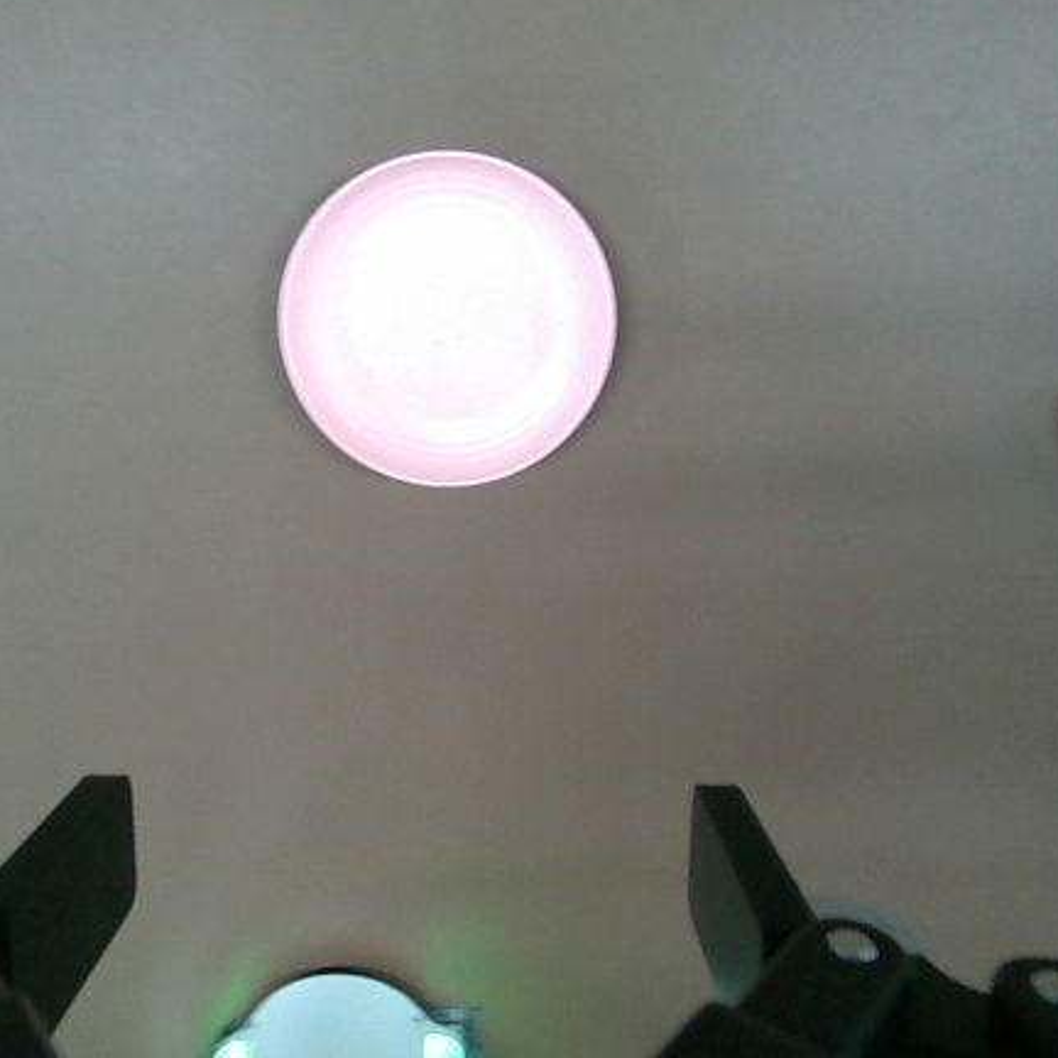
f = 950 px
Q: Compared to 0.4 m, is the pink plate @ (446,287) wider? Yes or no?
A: no
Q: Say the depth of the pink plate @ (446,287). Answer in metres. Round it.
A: 0.58 m
